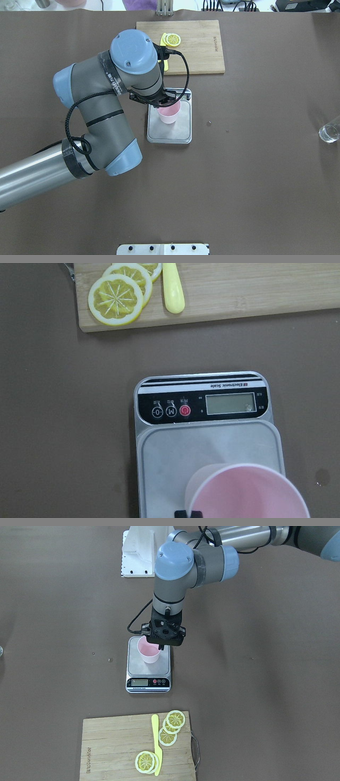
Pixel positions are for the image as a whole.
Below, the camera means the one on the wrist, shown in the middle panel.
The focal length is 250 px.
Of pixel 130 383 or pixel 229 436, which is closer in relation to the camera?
pixel 229 436

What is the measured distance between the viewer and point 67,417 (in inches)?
10.70

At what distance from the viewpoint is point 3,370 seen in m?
0.274

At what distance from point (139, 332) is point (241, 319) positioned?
126 millimetres

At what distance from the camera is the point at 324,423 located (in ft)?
0.962

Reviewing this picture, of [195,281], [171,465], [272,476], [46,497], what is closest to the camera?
[272,476]

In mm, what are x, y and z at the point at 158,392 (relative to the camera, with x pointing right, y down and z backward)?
(-12, 1, -262)

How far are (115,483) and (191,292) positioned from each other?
0.231 meters

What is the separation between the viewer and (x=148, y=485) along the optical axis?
23.3 cm

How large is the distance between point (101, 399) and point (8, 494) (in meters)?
0.136

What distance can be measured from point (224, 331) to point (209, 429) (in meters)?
0.126

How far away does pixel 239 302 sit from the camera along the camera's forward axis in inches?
11.46

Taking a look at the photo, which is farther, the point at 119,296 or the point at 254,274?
the point at 254,274

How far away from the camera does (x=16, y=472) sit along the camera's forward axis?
25.9cm

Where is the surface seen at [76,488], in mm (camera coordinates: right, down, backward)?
(-99, 103, -262)

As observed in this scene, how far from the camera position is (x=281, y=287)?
0.298 meters

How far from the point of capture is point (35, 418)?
26.9 centimetres
